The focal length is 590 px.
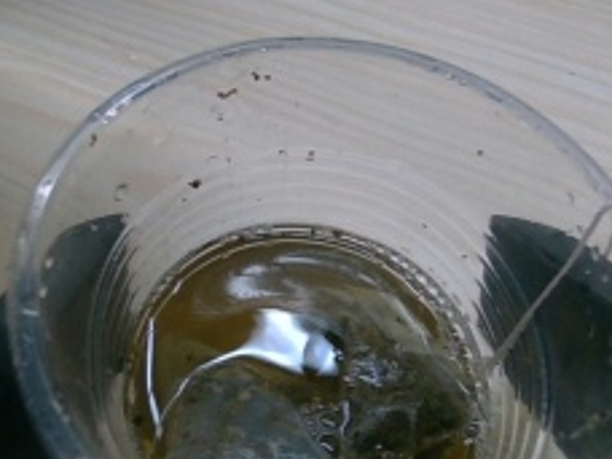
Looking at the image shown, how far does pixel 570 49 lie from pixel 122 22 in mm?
185

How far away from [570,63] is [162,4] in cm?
16.9

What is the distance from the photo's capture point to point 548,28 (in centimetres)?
25.5

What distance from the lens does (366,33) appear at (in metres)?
0.241

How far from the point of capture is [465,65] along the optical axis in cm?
23.5

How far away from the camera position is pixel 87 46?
22.0 centimetres

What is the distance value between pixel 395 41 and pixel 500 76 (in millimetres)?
43

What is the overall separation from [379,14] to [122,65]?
111mm

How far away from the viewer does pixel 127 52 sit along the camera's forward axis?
221mm

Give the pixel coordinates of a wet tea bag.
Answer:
(304, 428)

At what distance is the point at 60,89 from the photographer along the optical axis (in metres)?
0.204

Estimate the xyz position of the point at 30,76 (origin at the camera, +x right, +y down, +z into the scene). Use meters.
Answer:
(-0.102, -0.057, 0.207)

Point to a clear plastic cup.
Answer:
(342, 296)

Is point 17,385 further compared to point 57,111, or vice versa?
point 57,111

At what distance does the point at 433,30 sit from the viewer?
0.247m

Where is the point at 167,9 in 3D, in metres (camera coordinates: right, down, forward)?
(-0.058, -0.093, 0.239)

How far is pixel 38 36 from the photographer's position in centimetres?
22.1
